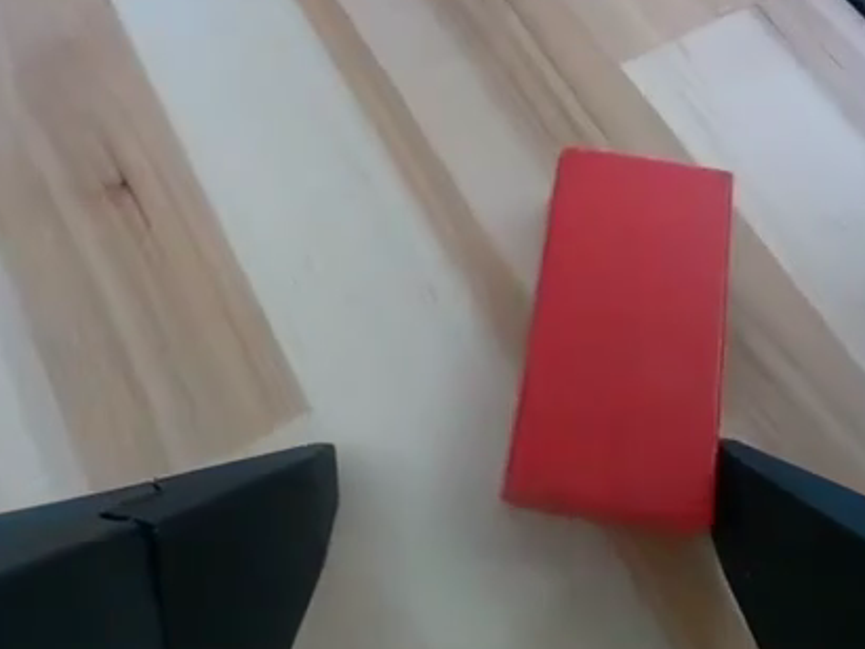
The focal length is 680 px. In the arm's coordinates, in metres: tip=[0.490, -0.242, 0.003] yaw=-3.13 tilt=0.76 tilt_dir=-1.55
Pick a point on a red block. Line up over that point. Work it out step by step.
Red block: pixel (624, 338)
Going straight down, the gripper lands at: (512, 473)
Offset right in the image ≈ 0.016 m
Offset up in the image ≈ 0.018 m
Image right, in the arm's axes = (cos(yaw), sin(yaw)) = (cos(-3.13), sin(-3.13)) = (-1.000, -0.012)
Image up, in the arm's axes = (-sin(yaw), cos(yaw)) = (0.012, -1.000)
Move = offset right × image right + offset up × image up = 0.016 × (-1.000, -0.012) + 0.018 × (0.012, -1.000) = (-0.016, -0.018) m
New position = tip + move = (0.490, -0.242) + (-0.016, -0.018) = (0.474, -0.260) m
Length of the move = √((-0.016)² + (-0.018)²) = 0.024 m
Lined up to begin with (within 0.02 m)? 0.024 ≥ 0.02, so no
